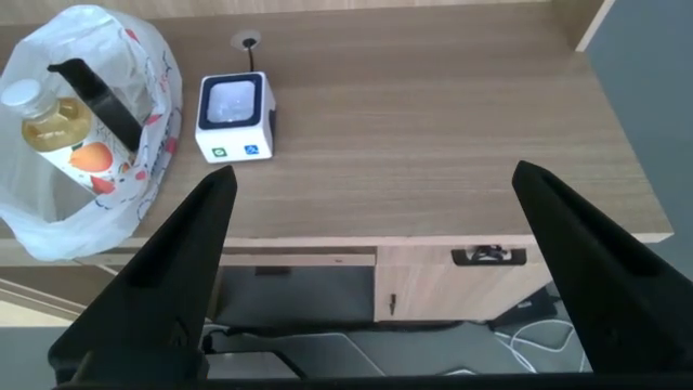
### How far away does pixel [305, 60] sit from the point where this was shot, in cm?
That's 60.9 cm.

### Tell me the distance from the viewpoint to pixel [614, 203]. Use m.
Looks like 0.444 m.

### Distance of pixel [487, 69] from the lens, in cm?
Roughly 57.6 cm from the viewpoint.

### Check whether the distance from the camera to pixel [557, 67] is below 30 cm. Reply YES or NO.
NO

